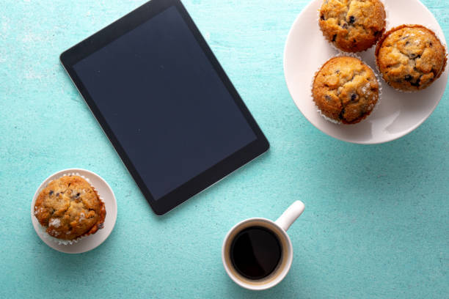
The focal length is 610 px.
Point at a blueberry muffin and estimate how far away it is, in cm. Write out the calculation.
Pixel: (70, 208)
Edge pixels: (36, 201), (105, 216)
Apparent size = √((105 − 36)² + (216 − 201)²) = 71 px
Actual size ≈ 8.1 cm
Depth = focal length × actual size ÷ apparent size = 610 × 8.1 ÷ 71 = 69.6 cm
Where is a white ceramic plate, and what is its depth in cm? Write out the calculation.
Pixel: (90, 238)
Edge pixels: (64, 251), (100, 176)
Apparent size = √((100 − 64)² + (251 − 176)²) = 83 px
Actual size ≈ 10.1 cm
Depth = focal length × actual size ÷ apparent size = 610 × 10.1 ÷ 83 = 74.2 cm
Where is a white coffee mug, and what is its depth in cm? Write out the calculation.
Pixel: (284, 245)
Edge pixels: (237, 283), (301, 201)
Apparent size = √((301 − 237)² + (283 − 201)²) = 104 px
Actual size ≈ 11.9 cm
Depth = focal length × actual size ÷ apparent size = 610 × 11.9 ÷ 104 = 69.8 cm
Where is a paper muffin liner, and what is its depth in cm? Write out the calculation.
Pixel: (45, 228)
Edge pixels: (57, 243), (79, 174)
Apparent size = √((79 − 57)² + (243 − 174)²) = 72 px
Actual size ≈ 8.8 cm
Depth = focal length × actual size ÷ apparent size = 610 × 8.8 ÷ 72 = 74.6 cm
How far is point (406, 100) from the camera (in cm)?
68.8
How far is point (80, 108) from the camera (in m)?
0.760
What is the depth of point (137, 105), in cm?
75.2
